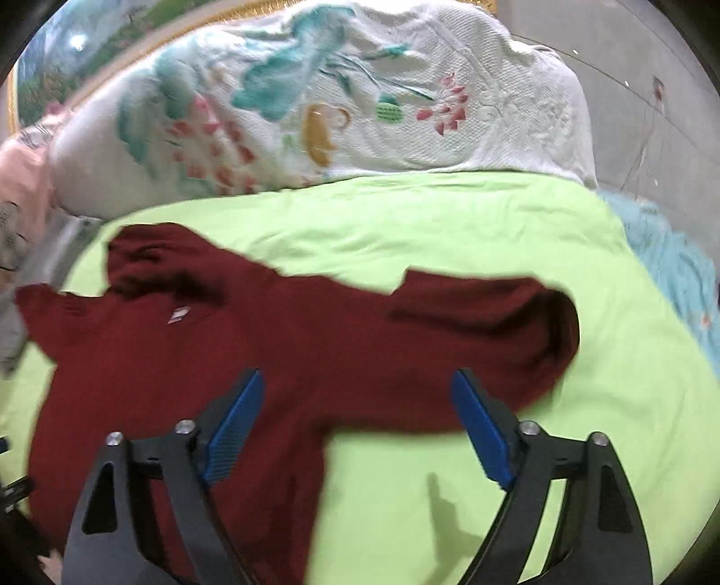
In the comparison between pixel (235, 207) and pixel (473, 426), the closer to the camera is pixel (473, 426).
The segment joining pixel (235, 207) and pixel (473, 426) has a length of 51.3 cm.
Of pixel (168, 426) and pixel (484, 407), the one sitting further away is pixel (168, 426).
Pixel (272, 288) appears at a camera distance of 31.2 cm.
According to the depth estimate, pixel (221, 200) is 48.4 cm from the camera.
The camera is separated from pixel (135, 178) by 43.8 cm.
